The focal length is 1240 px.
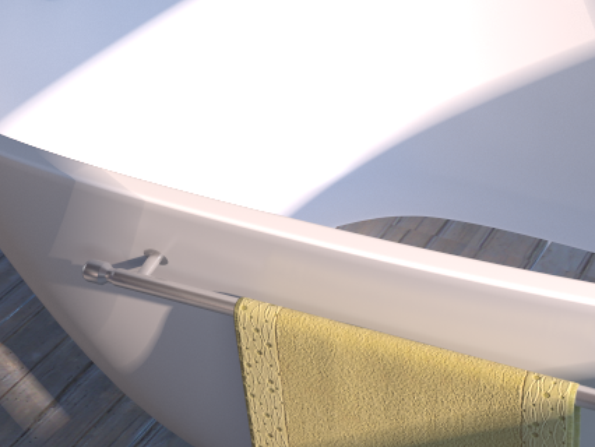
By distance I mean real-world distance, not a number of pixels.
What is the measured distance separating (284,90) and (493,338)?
1240 millimetres

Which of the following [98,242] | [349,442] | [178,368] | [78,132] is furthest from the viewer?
[78,132]

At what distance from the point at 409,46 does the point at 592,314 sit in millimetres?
1299

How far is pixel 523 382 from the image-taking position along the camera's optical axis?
117 centimetres

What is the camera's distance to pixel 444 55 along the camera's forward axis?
232 centimetres

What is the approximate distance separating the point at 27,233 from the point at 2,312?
751 millimetres

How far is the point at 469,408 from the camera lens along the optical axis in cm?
121

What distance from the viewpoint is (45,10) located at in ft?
6.78

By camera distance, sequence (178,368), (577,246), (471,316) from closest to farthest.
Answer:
(471,316), (178,368), (577,246)

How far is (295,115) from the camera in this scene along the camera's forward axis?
2.38 meters

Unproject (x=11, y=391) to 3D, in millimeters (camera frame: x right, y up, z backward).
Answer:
(-455, -267, -2084)

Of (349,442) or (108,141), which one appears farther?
(108,141)

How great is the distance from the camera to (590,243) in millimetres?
2232

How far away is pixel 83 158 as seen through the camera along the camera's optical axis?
2099 mm

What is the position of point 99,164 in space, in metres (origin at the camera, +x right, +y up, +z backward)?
(-0.33, 0.10, -2.13)

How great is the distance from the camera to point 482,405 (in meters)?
1.20

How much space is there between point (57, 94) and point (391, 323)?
3.26 ft

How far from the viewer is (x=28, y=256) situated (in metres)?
1.60

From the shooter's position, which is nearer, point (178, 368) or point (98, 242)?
point (98, 242)

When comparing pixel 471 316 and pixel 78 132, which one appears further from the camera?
pixel 78 132

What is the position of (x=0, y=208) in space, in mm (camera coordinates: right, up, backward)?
(-354, 20, -1540)

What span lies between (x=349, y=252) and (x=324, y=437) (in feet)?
0.80

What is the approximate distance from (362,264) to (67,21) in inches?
42.0
